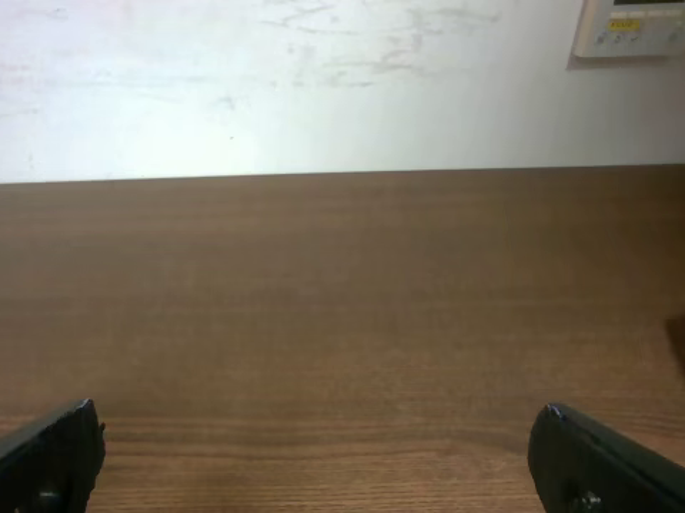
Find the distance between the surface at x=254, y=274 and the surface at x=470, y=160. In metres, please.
approx 0.346 m

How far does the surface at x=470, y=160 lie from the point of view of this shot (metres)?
0.620 m, roughly.

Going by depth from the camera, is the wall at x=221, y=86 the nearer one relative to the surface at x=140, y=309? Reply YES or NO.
NO

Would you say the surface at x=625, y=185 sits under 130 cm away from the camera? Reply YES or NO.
YES

